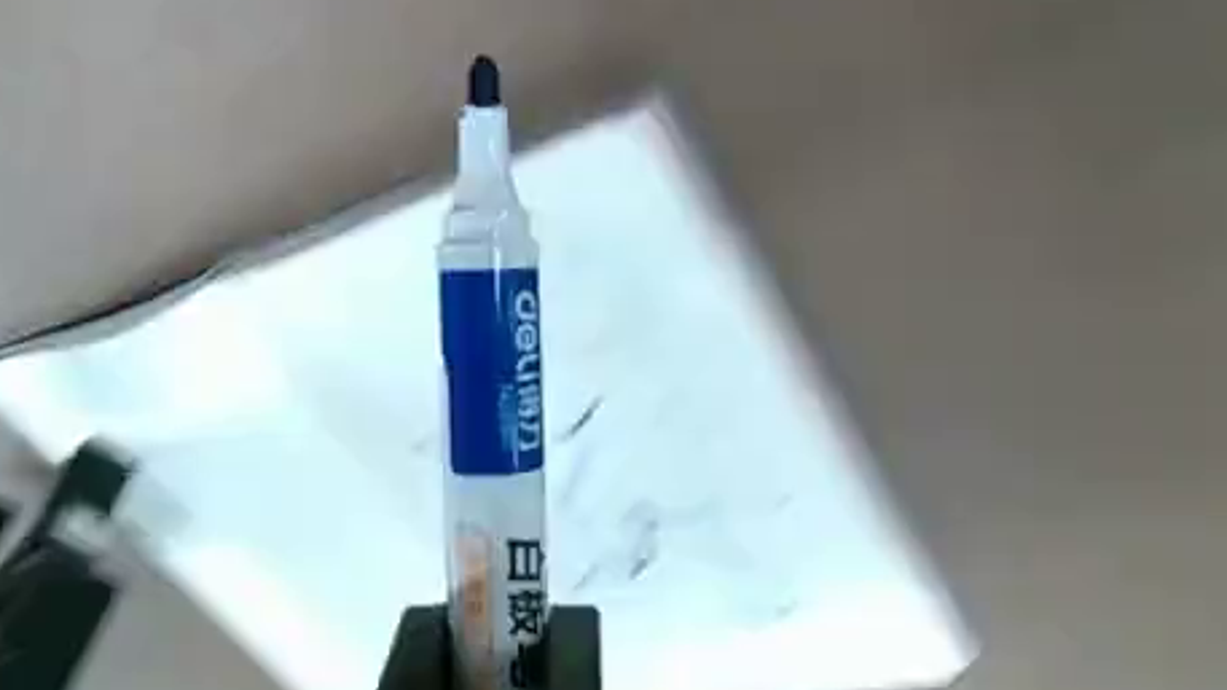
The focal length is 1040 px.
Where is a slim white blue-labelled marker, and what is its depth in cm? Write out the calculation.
Pixel: (487, 259)
Edges: (445, 490), (542, 488)
Apparent size = √((542 - 445)² + (490 - 488)²) = 97 px
True size ≈ 1.2 cm
Distance = focal length × true size / apparent size = 1040 × 1.2 / 97 = 12.9 cm
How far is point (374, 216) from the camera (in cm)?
26.6
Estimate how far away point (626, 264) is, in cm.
25.2
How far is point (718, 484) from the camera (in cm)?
28.9
